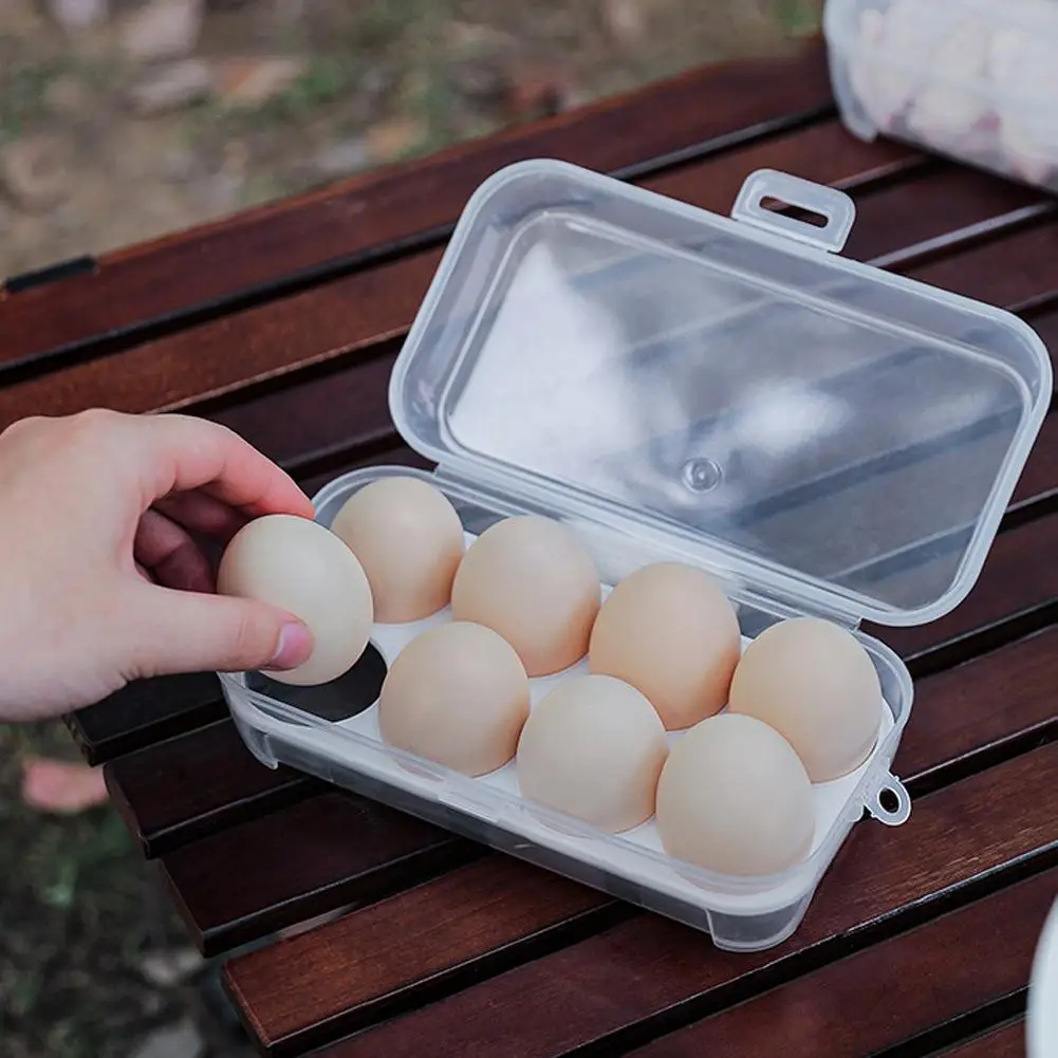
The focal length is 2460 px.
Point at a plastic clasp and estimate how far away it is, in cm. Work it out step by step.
Pixel: (802, 199)
Endpoints: (739, 191), (852, 225)
Size in the image = √((852 − 739)² + (225 − 191)²) = 118 px
Physical size ≈ 3.7 cm
Distance from the camera = focal length × physical size / size in the image = 2460 × 3.7 / 118 = 77.1 cm
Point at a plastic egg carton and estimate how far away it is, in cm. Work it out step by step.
Pixel: (691, 470)
Endpoints: (411, 808), (856, 261)
Size in the image = √((856 − 411)² + (808 − 261)²) = 705 px
Physical size ≈ 21.7 cm
Distance from the camera = focal length × physical size / size in the image = 2460 × 21.7 / 705 = 75.7 cm
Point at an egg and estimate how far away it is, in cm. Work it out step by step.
Pixel: (303, 589)
Endpoints: (251, 522), (356, 659)
Size in the image = √((356 − 251)² + (659 − 522)²) = 173 px
Physical size ≈ 4.8 cm
Distance from the camera = focal length × physical size / size in the image = 2460 × 4.8 / 173 = 68.3 cm
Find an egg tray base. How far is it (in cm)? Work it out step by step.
Pixel: (502, 803)
Endpoints: (227, 698), (815, 877)
Size in the image = √((815 − 227)² + (877 − 698)²) = 615 px
Physical size ≈ 17.1 cm
Distance from the camera = focal length × physical size / size in the image = 2460 × 17.1 / 615 = 68.4 cm
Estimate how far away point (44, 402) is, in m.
0.775
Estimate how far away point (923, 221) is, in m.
0.807
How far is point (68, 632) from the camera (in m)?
0.628
